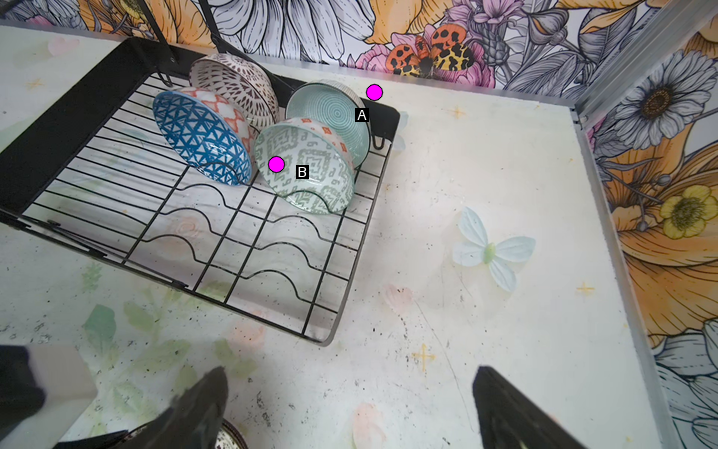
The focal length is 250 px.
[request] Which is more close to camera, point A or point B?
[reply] point B
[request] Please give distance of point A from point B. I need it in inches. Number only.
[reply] 9.5
